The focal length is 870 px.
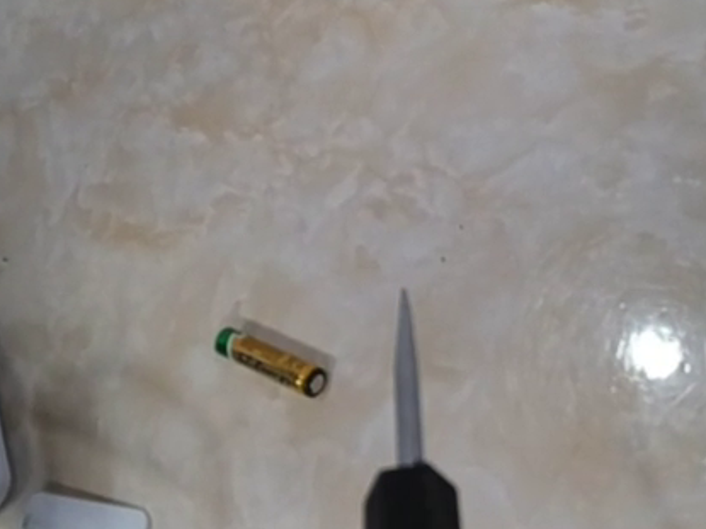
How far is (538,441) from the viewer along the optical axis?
240 mm

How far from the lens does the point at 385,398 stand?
0.879 ft

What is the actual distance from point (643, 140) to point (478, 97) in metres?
0.058

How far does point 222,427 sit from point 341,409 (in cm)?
4.8

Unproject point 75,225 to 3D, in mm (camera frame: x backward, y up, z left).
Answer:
(-363, 17, 118)

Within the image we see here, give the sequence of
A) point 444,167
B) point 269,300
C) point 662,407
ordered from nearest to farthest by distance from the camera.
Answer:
point 662,407 < point 444,167 < point 269,300

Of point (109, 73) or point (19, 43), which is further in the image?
point (19, 43)

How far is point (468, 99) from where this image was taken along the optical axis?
280 mm

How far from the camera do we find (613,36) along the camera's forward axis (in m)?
0.260

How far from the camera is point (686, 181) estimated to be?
237 millimetres

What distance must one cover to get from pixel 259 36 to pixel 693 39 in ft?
0.548

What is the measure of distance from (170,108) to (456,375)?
0.561 ft

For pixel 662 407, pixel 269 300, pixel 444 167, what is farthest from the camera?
pixel 269 300

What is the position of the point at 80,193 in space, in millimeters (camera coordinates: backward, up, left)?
(-366, 31, 117)

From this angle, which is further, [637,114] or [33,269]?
[33,269]

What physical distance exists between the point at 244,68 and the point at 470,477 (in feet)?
0.594

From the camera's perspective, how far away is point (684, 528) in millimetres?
213

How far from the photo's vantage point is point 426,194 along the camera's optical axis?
279 millimetres

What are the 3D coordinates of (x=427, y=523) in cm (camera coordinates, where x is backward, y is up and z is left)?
(-11.2, -3.4, -1.0)

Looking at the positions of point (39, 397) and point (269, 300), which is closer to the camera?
point (269, 300)

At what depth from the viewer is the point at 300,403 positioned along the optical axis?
283 mm

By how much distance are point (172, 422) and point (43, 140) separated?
16.1cm

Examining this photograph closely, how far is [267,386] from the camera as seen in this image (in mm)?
292
